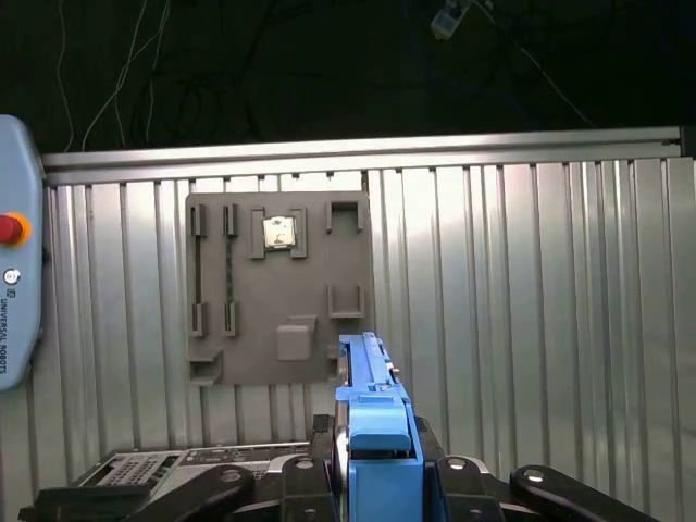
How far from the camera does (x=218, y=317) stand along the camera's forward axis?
48.5cm

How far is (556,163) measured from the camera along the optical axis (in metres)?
0.51

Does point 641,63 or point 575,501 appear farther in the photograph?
point 641,63

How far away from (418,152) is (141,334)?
385 mm

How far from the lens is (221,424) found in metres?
0.50

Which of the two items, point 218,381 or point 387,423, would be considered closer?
point 387,423

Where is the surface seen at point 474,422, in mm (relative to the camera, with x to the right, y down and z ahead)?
(149, 184, 505)

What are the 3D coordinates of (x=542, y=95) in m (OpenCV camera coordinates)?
(0.604, -0.535, 1.329)

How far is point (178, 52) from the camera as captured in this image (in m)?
1.30

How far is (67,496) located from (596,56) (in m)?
1.64

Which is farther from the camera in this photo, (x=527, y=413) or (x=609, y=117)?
(x=609, y=117)

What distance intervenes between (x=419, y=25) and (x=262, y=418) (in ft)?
4.13

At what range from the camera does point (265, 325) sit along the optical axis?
489 mm

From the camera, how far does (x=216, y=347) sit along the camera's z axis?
0.48 meters

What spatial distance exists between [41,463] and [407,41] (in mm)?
1337

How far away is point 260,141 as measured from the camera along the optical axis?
1.31 m

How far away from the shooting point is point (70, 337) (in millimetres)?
492

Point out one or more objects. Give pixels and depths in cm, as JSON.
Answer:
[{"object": "pale blue-grey teach pendant", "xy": [16, 326], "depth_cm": 45.4}, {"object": "disk", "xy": [367, 364], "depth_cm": 19.3}]
